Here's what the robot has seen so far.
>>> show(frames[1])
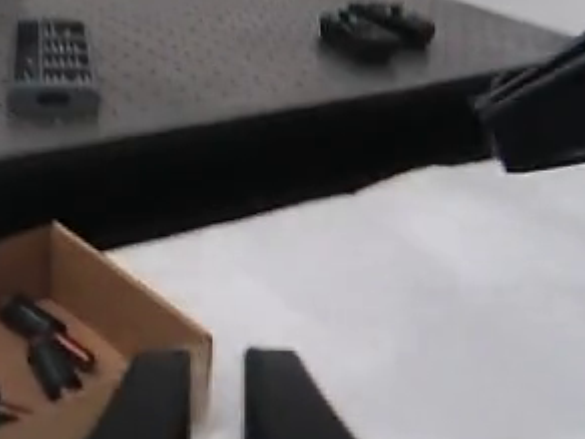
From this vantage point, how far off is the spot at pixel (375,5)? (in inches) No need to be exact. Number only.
38
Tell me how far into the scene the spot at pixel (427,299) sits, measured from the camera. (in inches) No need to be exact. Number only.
25
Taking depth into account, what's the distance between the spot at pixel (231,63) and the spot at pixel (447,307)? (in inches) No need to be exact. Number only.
13
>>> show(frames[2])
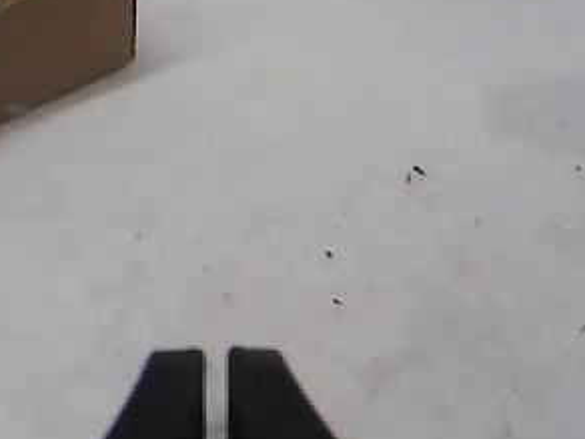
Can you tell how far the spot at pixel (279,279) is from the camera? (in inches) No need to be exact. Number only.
13
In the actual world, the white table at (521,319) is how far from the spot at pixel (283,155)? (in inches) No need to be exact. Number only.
4
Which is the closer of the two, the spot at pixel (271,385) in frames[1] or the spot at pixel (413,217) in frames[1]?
spot at pixel (271,385) in frames[1]
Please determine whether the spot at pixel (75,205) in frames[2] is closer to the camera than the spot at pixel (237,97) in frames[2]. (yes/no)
Yes
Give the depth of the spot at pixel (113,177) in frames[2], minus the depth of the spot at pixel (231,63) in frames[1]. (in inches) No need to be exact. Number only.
-20
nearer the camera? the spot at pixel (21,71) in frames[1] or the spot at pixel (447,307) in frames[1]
spot at pixel (447,307) in frames[1]
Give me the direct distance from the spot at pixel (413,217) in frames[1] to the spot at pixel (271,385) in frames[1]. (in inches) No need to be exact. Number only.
25
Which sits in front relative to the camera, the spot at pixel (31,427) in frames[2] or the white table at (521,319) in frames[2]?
spot at pixel (31,427) in frames[2]
